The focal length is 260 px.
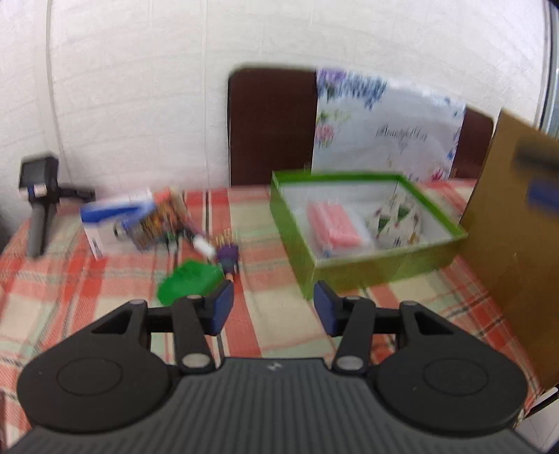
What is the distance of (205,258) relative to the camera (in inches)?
14.02

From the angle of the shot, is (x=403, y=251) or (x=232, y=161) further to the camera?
(x=232, y=161)

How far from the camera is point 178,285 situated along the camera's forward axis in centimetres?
28.0

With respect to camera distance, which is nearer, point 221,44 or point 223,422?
point 223,422

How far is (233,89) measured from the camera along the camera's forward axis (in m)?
0.42

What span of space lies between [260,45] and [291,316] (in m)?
0.45

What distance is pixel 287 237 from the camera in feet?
1.20

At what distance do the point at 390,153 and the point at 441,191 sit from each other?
0.18m

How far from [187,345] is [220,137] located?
1.538 feet

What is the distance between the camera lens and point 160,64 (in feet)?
1.21

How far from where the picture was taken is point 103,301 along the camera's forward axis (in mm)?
273

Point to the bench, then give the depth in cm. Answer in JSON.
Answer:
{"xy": [273, 332], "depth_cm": 27.3}

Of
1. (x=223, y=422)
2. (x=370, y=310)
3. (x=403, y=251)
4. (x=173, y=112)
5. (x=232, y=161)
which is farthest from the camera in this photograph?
(x=232, y=161)

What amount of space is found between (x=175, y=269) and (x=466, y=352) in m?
0.31

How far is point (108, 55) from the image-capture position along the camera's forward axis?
0.32 m

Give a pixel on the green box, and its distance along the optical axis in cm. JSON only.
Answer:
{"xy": [367, 269], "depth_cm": 29.8}

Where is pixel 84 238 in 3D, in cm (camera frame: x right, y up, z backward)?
(-31.7, -2.1, -35.7)

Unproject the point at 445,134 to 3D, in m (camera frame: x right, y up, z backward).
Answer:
(0.468, 0.245, -0.562)

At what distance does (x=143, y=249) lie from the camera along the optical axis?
35.0 cm
